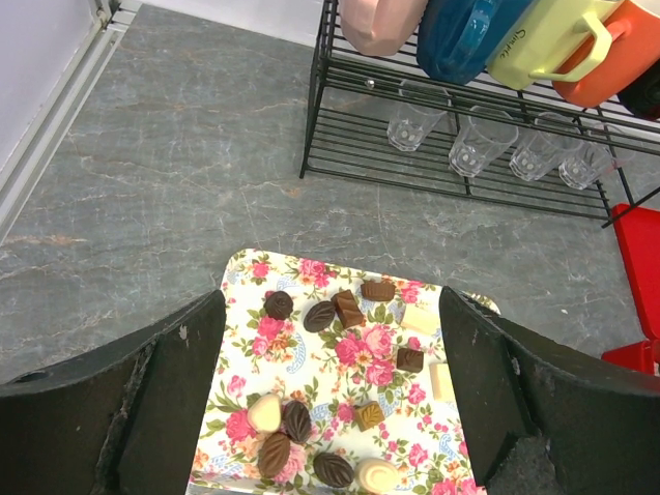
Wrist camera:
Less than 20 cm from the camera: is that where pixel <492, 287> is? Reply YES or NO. NO
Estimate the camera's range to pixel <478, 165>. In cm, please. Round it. 51 cm
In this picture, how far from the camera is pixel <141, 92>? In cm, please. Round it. 50 cm
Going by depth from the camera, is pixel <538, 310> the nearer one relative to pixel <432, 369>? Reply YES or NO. NO
